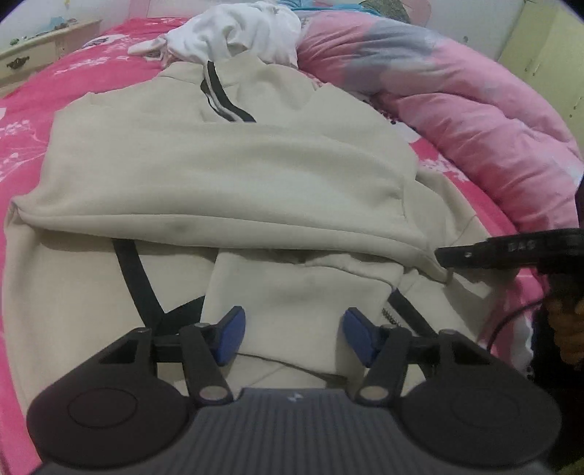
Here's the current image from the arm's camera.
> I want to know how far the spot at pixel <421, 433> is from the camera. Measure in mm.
44 mm.
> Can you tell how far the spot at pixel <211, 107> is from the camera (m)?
0.299 m.
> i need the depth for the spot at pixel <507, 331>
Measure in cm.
22.0 cm.
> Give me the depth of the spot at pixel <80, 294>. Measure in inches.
5.2 in.
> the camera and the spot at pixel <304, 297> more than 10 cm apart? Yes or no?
Yes.
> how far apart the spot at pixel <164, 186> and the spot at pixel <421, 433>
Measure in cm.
19.0 cm.
